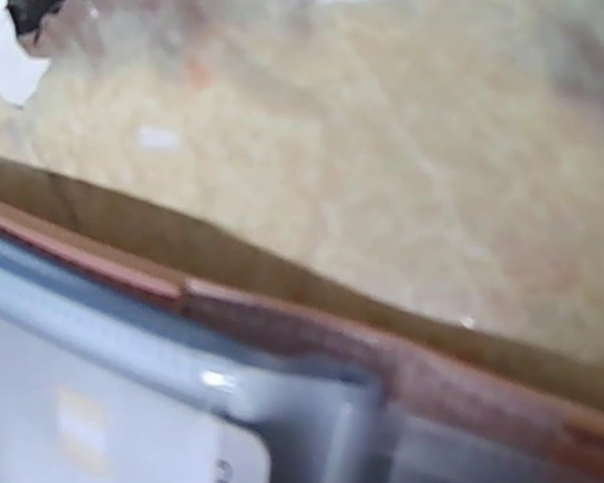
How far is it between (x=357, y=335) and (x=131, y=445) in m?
0.03

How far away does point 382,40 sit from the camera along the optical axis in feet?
0.24

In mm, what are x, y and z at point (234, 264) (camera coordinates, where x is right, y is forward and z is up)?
(-8, 88, -3)

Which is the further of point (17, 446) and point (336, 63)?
point (17, 446)

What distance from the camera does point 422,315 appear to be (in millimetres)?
77

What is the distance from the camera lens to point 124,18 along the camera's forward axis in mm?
88

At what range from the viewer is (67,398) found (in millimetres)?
91

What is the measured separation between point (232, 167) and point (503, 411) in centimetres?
4.0

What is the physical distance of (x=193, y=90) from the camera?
0.09m

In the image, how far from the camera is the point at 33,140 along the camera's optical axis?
10.1 centimetres

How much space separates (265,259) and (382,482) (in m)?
0.03

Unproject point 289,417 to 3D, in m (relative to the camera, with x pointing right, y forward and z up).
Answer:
(-0.001, 0.078, -0.019)

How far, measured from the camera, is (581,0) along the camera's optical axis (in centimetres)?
6.1

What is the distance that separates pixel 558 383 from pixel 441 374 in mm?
12

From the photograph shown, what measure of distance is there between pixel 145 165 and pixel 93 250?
0.01 metres

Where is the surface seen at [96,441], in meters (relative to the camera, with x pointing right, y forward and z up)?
(-0.026, 0.090, -0.025)

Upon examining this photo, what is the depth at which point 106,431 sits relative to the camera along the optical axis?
8.9 centimetres

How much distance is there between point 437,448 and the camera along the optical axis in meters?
0.08

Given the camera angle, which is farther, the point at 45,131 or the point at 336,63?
the point at 45,131

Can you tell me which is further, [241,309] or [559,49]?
[241,309]
